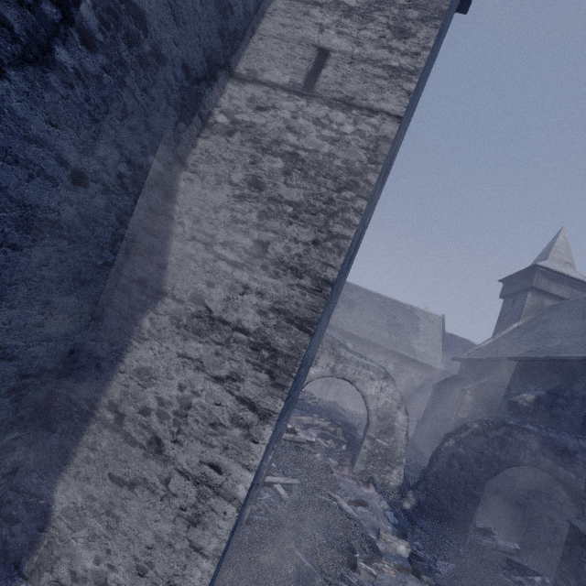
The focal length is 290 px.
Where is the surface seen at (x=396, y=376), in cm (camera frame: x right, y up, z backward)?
(1010, -814, -2847)

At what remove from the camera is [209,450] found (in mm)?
3146

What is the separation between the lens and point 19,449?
127 inches

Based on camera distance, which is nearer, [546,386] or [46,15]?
[46,15]

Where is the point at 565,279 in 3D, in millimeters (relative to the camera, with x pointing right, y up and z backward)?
(18913, 922, -20344)

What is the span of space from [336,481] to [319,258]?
7.66 meters

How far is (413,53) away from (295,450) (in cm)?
1005

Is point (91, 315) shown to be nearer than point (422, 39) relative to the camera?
Yes

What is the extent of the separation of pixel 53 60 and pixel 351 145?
3.02m

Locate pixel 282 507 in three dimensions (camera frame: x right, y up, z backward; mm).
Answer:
(-209, -4268, -5824)

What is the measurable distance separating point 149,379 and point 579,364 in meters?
14.8

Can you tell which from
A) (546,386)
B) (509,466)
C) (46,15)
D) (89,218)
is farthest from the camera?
(546,386)

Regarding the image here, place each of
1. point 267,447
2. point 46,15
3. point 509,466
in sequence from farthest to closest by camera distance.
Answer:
point 509,466
point 267,447
point 46,15

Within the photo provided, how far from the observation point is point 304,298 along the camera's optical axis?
3.41 metres

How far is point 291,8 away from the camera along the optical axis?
4422 mm

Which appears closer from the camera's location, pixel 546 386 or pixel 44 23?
pixel 44 23

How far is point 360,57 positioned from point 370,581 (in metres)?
8.56

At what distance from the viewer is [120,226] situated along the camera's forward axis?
11.2 feet

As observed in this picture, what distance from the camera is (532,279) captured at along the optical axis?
814 inches

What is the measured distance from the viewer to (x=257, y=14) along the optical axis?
170 inches

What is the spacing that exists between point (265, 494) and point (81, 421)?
4.64 meters

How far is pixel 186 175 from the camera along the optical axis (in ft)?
13.0

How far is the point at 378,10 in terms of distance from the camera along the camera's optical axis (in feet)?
13.9
